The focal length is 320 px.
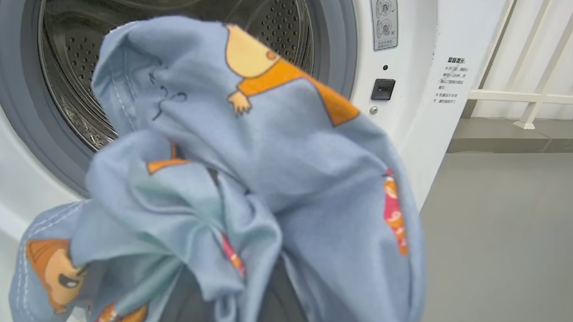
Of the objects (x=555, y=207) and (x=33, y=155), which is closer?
(x=33, y=155)

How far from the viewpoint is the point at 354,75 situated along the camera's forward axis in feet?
1.068

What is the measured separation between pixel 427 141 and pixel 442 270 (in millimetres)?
526

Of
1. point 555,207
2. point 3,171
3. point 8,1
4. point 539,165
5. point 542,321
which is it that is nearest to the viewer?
point 8,1

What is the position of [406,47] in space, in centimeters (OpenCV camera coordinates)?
(11.3, -10.8, 32.1)

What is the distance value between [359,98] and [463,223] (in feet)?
2.580

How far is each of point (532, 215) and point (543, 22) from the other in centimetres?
79.5

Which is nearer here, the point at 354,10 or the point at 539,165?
the point at 354,10

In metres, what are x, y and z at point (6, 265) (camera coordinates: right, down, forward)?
(-0.292, 0.111, 0.287)

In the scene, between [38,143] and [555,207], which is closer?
[38,143]

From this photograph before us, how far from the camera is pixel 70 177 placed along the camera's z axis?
284mm

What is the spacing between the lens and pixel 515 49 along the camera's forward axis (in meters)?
1.387

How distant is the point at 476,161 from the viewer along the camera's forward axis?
4.450ft

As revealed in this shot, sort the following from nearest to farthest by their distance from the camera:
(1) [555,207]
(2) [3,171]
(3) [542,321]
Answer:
(2) [3,171] < (3) [542,321] < (1) [555,207]

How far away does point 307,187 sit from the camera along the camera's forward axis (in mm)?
82

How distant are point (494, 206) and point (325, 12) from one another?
1026 millimetres

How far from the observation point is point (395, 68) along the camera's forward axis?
1.084 ft

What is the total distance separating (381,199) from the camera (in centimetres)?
8.2

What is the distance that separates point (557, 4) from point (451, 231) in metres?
1.056

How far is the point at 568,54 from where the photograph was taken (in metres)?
1.399

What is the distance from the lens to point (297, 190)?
0.268 feet

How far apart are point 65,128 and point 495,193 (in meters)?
1.251

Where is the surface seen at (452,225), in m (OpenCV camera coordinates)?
(0.457, 0.183, 0.942)
